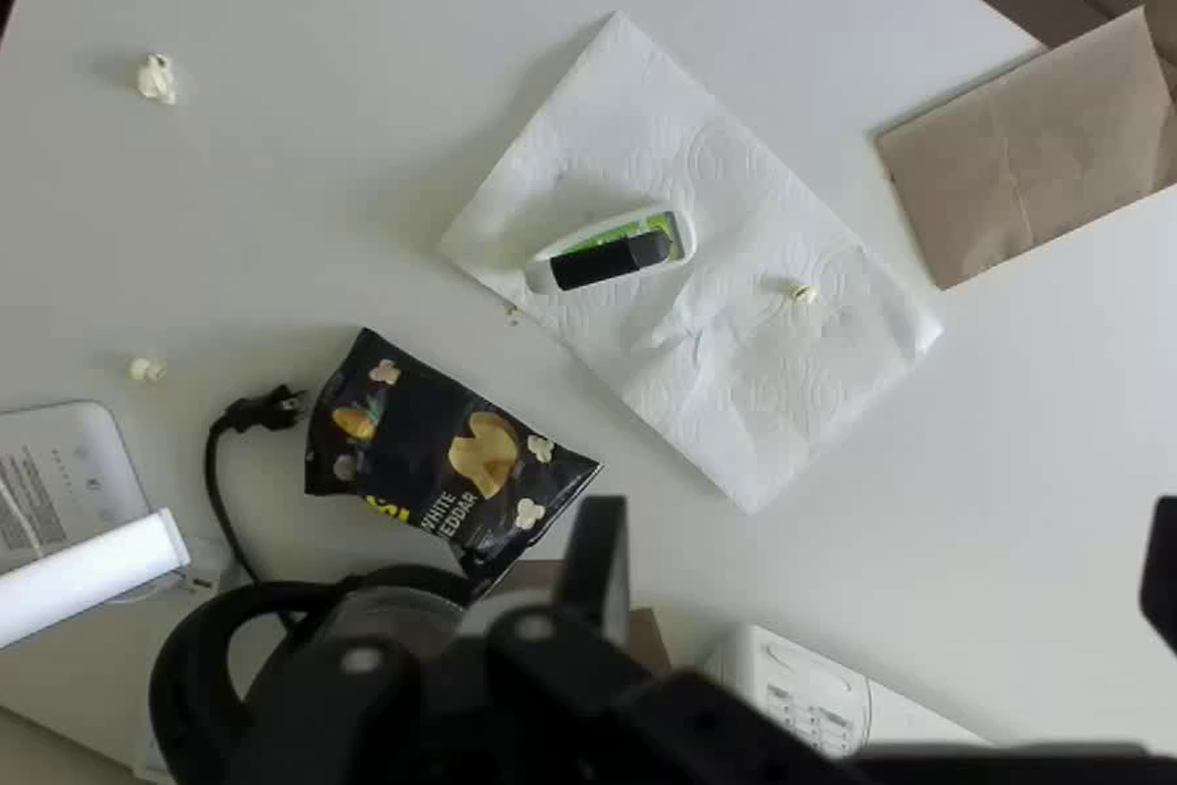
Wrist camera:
Q: Measure the width of the paper towel at (758, 370) from the image. Report lengths in centimeters.
A: The span of the paper towel at (758, 370) from edge to edge is 18.0 centimeters.
Q: how long is the paper towel at (758, 370) actually, not in the image
Report lengths in centimeters.
A: The physical length of the paper towel at (758, 370) comes to roughly 28.0 centimeters.
Q: how far away is the paper towel at (758, 370) from the camera in this shot
Report lengths in centimeters.
A: Relative to the camera, the paper towel at (758, 370) sits at a depth of 63.2 centimeters.
Q: Please report the distance between the lens and the black snack bag at (445, 456). Report lengths in centimeters.
A: The black snack bag at (445, 456) appears at a camera distance of 61.3 centimeters.
